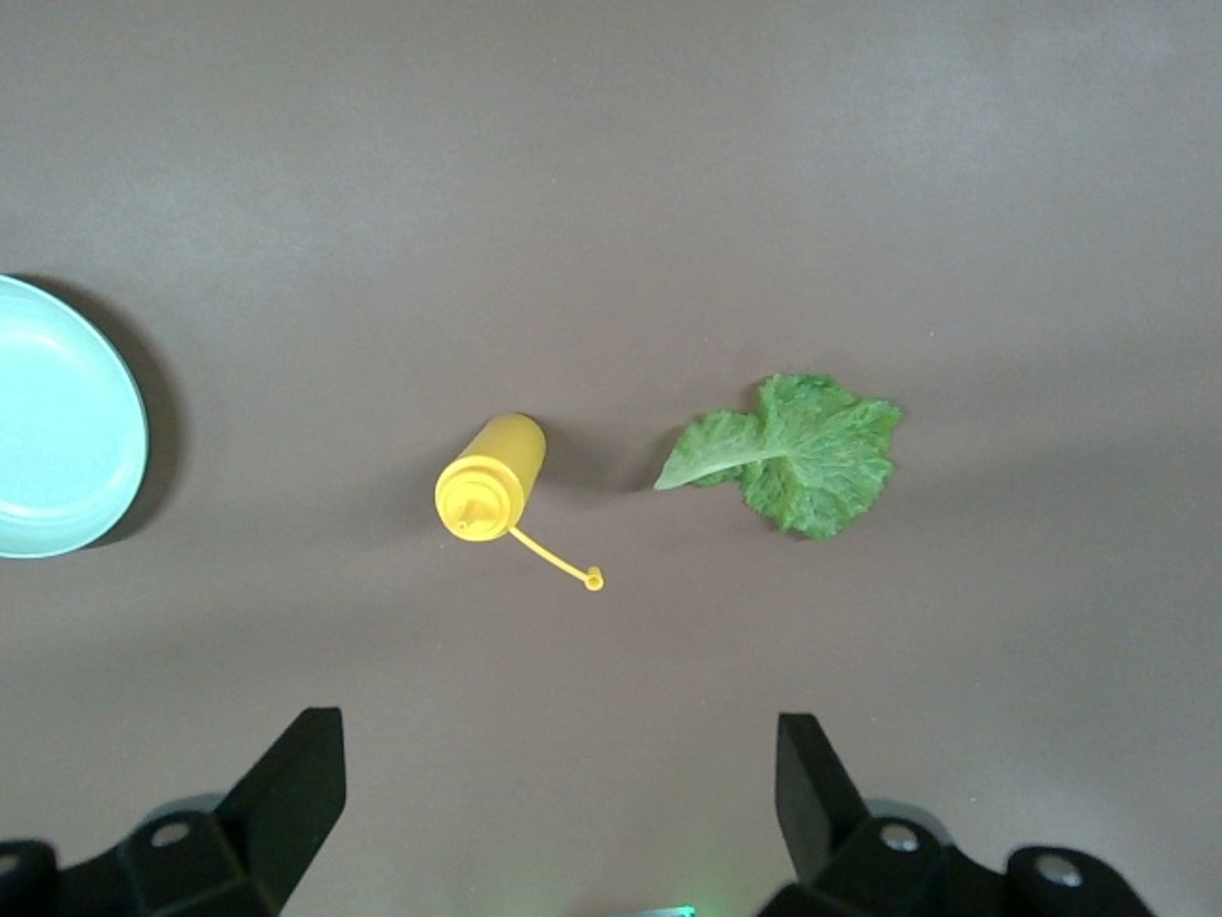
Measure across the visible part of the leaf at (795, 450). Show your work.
True size ≈ 13.9 cm
Edge pixels: (701, 419), (884, 479)
Size in pixels = sqrt((884 - 701)^2 + (479 - 419)^2) = 193 px
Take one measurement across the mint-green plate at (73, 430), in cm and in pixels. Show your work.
True size ≈ 16.8 cm
Edge pixels: (74, 312), (74, 549)
Size in pixels = 549 - 312 = 237 px
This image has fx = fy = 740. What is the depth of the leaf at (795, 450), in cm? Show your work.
Depth = focal length * true size / size in pixels = 740 * 13.9 / 193 = 53.3 cm
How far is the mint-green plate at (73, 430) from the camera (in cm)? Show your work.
Depth = focal length * true size / size in pixels = 740 * 16.8 / 237 = 52.5 cm
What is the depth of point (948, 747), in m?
0.597
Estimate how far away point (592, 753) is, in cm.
59.5
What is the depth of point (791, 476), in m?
0.516
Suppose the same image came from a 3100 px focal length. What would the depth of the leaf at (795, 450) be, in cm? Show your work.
Depth = focal length * true size / size in pixels = 3100 * 13.9 / 193 = 223.3 cm
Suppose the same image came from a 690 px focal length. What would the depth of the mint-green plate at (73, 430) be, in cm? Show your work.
Depth = focal length * true size / size in pixels = 690 * 16.8 / 237 = 48.9 cm
